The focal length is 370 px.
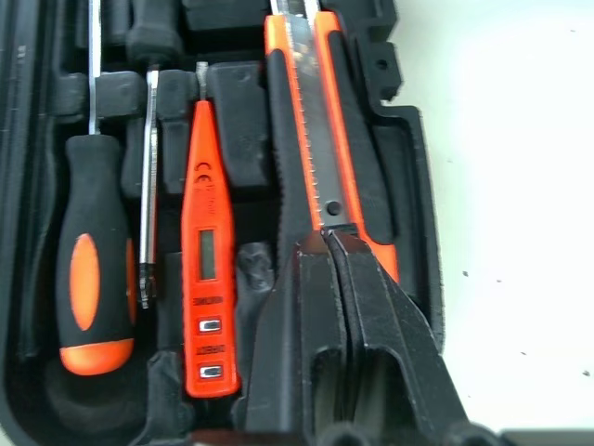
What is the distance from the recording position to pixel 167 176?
0.14 m

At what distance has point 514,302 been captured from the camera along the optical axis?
144 mm

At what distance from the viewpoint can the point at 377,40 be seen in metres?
0.15

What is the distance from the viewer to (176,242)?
0.13 meters

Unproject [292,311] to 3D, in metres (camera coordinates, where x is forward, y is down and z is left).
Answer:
(0.065, 0.015, 0.001)

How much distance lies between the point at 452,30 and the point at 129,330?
0.631 feet

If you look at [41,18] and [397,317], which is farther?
[41,18]

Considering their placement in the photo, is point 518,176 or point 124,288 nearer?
point 124,288

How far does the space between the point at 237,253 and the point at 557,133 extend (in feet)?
0.49

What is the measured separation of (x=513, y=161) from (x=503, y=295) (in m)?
0.06

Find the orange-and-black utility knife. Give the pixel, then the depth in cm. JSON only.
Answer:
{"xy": [310, 121], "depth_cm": 13.1}

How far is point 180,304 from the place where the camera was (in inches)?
4.96

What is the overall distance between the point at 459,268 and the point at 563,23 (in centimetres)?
13.5

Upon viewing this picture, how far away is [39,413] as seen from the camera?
11.2 cm

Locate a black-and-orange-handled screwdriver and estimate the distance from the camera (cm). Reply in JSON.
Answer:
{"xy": [93, 268], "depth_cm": 11.9}

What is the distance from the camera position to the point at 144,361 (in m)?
0.12

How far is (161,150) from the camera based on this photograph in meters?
0.14

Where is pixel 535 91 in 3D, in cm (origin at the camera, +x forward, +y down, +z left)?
(16.8, -6.2, -10.9)

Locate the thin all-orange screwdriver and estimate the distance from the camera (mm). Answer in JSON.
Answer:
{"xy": [210, 251], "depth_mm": 125}

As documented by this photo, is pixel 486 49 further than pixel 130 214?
Yes
